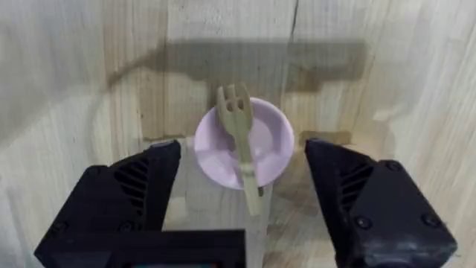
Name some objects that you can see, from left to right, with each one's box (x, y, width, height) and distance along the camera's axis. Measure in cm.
- pink bowl: [194, 98, 100, 91], 22.2 cm
- wooden fork: [217, 85, 44, 131], 20.2 cm

